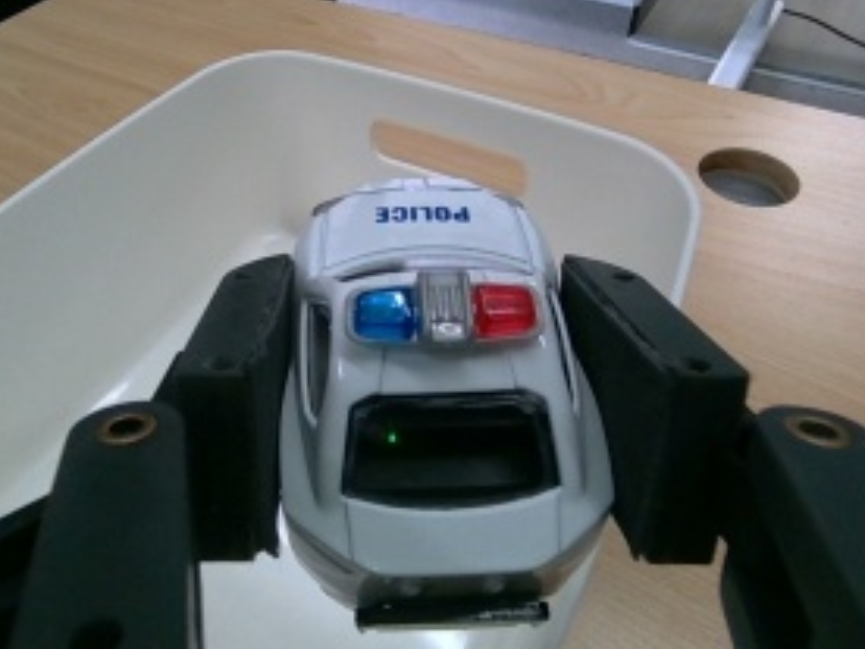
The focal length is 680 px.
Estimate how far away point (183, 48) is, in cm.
49.2
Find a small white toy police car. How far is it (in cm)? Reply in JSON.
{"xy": [449, 487], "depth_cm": 8.0}
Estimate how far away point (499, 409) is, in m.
0.083
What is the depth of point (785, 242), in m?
0.323
